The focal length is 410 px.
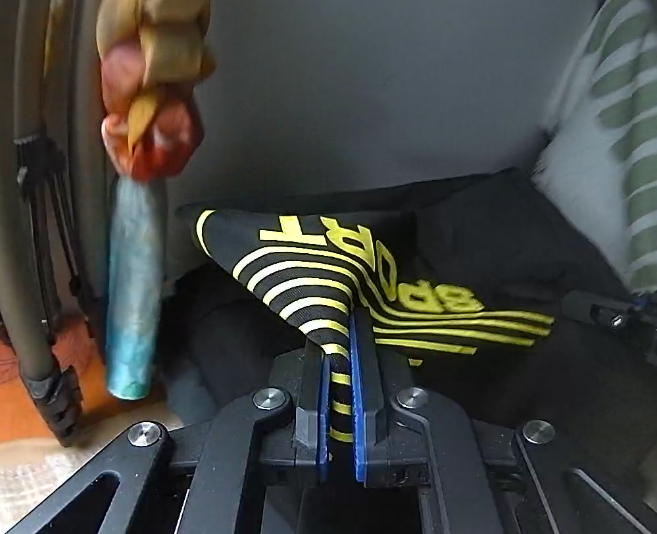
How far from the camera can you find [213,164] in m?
0.21

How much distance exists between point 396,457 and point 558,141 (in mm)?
469

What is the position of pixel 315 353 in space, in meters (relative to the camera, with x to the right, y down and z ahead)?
(-0.003, 0.023, 0.105)

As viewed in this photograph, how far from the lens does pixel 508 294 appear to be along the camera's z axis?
8.38 inches

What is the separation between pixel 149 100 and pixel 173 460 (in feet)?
0.31

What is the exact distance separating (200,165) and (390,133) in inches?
5.74

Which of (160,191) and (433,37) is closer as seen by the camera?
(160,191)

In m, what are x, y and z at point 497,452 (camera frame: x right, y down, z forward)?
(0.034, 0.039, 0.071)

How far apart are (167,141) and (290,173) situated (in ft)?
0.47

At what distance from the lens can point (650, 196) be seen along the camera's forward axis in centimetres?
35.9

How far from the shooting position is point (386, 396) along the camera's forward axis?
0.09m

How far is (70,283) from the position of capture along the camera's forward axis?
0.531ft

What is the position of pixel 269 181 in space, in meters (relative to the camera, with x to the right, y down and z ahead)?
(-0.037, -0.053, 0.248)

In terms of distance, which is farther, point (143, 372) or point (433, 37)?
point (433, 37)

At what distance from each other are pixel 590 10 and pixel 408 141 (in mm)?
331

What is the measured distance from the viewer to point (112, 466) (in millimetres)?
62

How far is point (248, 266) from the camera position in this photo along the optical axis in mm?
132

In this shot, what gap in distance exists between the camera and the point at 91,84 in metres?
0.10

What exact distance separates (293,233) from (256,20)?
11.2 cm

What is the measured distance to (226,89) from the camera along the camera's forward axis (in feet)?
0.61

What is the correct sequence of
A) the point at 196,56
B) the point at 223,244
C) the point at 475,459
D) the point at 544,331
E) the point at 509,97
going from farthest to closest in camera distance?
the point at 509,97 > the point at 544,331 > the point at 223,244 > the point at 196,56 > the point at 475,459

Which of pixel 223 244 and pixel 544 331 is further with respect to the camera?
pixel 544 331

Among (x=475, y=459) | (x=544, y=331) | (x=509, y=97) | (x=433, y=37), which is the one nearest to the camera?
(x=475, y=459)
